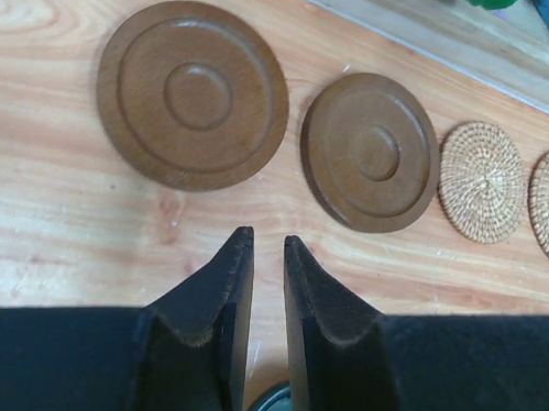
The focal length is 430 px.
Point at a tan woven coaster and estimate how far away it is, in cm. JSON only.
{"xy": [484, 179], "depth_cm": 33.5}
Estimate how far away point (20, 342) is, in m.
0.033
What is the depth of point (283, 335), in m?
0.257
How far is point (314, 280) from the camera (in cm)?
9.9
